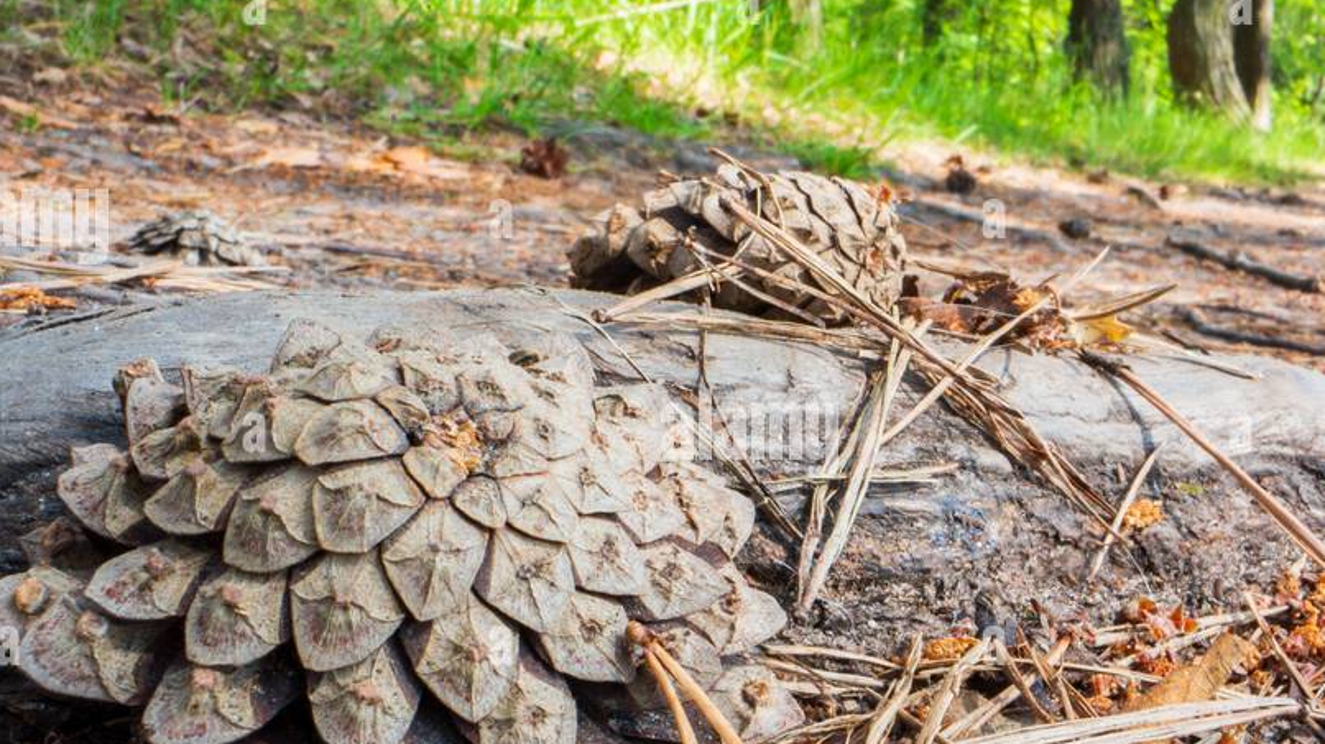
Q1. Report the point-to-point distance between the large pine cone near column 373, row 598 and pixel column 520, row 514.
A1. It comes to 12 mm.

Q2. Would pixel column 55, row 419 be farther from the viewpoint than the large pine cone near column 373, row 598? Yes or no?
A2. yes

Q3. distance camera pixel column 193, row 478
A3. Depth: 103 mm.

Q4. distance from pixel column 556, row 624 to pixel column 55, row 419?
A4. About 51 mm, straight-line.

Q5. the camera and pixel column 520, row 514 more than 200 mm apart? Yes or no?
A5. no

